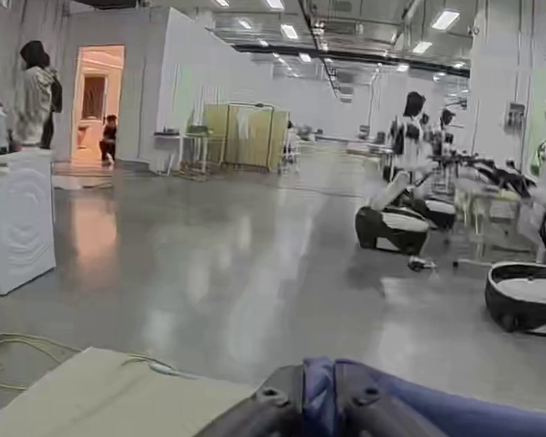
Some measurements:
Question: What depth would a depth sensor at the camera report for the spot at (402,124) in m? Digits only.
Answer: 3.43

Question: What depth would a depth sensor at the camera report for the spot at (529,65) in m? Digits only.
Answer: 4.64

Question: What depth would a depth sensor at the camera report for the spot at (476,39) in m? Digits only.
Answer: 4.98

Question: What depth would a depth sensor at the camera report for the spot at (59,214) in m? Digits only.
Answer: 4.00

